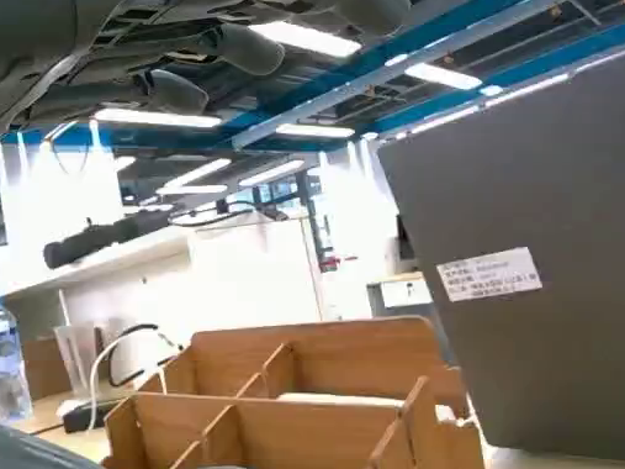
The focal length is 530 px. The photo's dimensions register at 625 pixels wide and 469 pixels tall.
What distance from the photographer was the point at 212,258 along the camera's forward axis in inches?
24.33

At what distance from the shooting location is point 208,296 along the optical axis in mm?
606

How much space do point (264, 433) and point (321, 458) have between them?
3.4 centimetres

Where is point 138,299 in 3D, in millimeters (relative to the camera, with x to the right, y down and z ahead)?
(-334, 125, 997)

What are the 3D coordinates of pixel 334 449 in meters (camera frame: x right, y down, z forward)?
(0.009, 0.092, 0.225)

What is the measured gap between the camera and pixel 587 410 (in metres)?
0.348

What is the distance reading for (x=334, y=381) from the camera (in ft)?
0.917

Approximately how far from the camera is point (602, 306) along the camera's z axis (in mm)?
321

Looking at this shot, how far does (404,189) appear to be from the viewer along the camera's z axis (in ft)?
1.211

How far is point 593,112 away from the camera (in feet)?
0.959

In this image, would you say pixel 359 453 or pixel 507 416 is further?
pixel 507 416

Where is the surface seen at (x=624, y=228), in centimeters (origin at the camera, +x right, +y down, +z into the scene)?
(17.0, -0.3, 30.1)

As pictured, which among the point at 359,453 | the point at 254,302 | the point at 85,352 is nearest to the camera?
the point at 359,453

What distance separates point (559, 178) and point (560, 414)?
161mm

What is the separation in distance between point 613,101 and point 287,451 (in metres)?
0.241

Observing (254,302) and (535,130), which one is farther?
(254,302)

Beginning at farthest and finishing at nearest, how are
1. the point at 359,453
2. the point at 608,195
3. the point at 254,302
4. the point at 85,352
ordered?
the point at 85,352 → the point at 254,302 → the point at 608,195 → the point at 359,453

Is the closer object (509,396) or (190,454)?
(190,454)

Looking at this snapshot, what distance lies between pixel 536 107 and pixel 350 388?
18.7 cm

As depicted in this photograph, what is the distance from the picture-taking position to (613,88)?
0.284 m

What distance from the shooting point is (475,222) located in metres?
0.348

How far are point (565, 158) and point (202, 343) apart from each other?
0.814 ft

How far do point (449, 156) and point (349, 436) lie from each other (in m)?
0.196
